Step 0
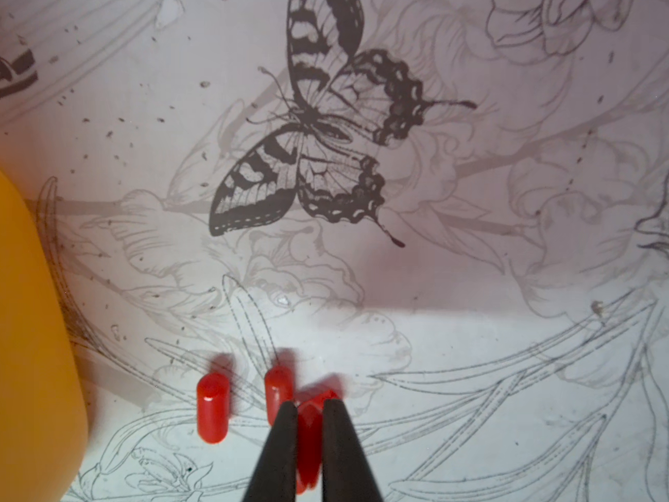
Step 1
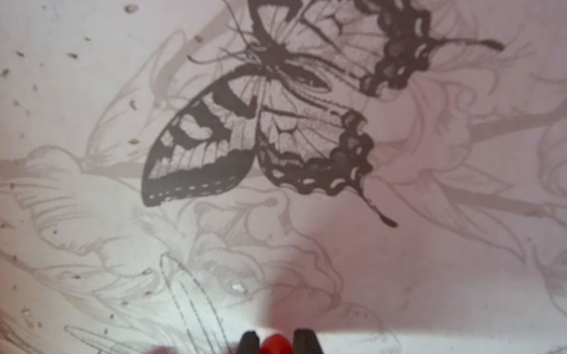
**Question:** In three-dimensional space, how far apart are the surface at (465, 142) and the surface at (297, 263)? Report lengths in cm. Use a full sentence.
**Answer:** The surface at (297, 263) lies at a distance from the surface at (465, 142) of about 5.1 centimetres.

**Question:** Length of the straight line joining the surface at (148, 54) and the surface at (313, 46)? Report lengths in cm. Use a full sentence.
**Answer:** The straight-line distance between the surface at (148, 54) and the surface at (313, 46) is 4.0 centimetres.

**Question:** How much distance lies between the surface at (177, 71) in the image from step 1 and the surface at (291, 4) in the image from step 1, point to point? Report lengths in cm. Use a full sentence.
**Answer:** The real-world distance between the surface at (177, 71) in the image from step 1 and the surface at (291, 4) in the image from step 1 is approximately 3.1 centimetres.

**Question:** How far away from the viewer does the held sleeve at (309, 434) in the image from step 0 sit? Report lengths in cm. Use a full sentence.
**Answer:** The held sleeve at (309, 434) in the image from step 0 lies at roughly 9.8 centimetres from the camera.

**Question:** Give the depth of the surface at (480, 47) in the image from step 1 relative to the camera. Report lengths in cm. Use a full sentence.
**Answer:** The distance between the lens and the surface at (480, 47) in the image from step 1 is 7.9 centimetres.

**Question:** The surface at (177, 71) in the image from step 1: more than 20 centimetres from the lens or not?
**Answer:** No

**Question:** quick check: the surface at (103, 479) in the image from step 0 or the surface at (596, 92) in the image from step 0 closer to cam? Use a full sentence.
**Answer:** Of the surface at (103, 479) in the image from step 0 and the surface at (596, 92) in the image from step 0, the camera is closer to the surface at (596, 92) in the image from step 0.

